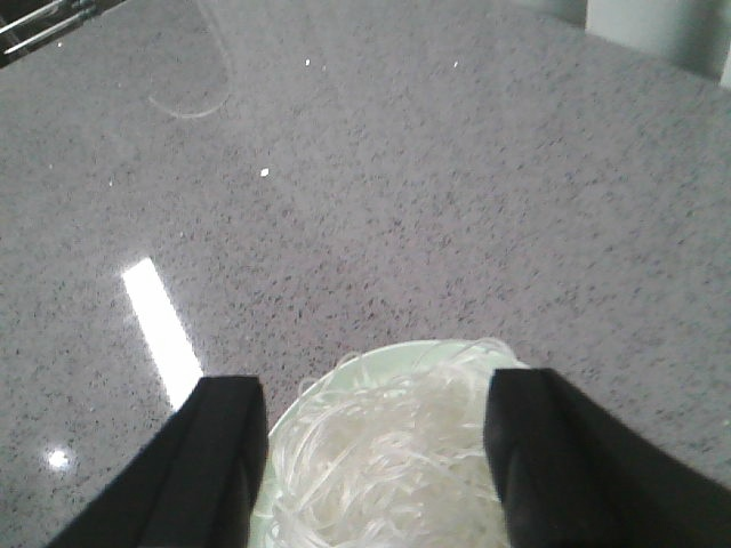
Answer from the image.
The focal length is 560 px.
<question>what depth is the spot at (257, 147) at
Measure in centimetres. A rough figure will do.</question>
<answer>52 centimetres</answer>
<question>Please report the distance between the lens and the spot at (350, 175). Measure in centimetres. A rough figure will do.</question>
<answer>46 centimetres</answer>
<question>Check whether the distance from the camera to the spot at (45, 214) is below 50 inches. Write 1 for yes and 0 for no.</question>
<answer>1</answer>
